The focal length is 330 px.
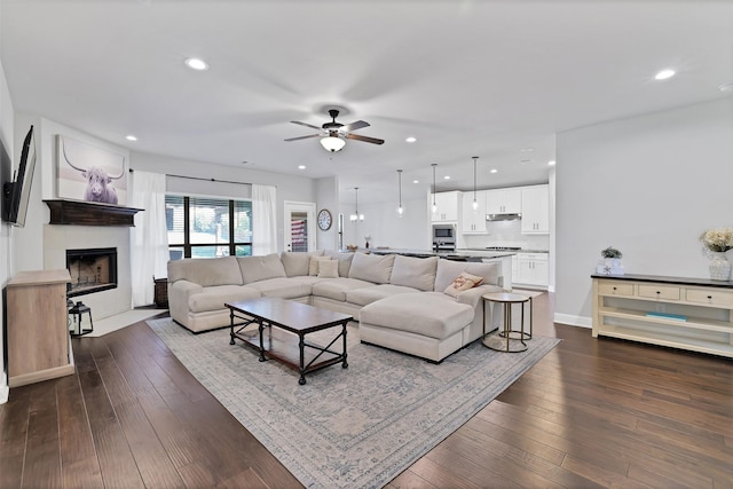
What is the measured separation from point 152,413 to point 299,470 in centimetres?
130

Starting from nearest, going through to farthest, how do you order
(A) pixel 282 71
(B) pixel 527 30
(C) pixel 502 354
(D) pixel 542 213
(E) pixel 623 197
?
(B) pixel 527 30 → (A) pixel 282 71 → (C) pixel 502 354 → (E) pixel 623 197 → (D) pixel 542 213

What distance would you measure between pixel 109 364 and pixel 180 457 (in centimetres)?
200

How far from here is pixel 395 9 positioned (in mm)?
2033

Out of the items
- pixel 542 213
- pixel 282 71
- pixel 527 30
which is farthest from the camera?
pixel 542 213

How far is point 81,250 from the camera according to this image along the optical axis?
4.72 m

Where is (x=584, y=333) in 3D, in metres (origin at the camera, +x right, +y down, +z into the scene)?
(2.75, 1.12, 4.19)

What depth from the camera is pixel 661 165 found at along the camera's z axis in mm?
3877

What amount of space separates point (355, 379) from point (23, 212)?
11.3 ft

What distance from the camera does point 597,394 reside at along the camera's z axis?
2.63 metres

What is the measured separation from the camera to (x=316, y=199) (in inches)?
323

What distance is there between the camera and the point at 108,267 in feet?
17.3

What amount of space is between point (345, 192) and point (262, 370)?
806cm

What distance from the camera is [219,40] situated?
93.0 inches

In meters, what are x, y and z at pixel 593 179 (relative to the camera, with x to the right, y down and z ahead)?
(2.96, -0.85, 4.33)

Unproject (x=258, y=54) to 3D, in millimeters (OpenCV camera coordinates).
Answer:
(-827, -1453, 2543)

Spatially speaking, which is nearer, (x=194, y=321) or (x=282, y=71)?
(x=282, y=71)

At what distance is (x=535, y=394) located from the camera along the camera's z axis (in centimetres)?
265

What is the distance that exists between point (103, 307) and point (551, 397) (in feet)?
19.5

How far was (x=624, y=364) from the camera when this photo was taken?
323 cm

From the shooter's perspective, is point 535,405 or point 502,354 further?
point 502,354

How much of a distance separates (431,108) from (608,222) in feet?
9.00

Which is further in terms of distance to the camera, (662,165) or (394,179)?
(394,179)
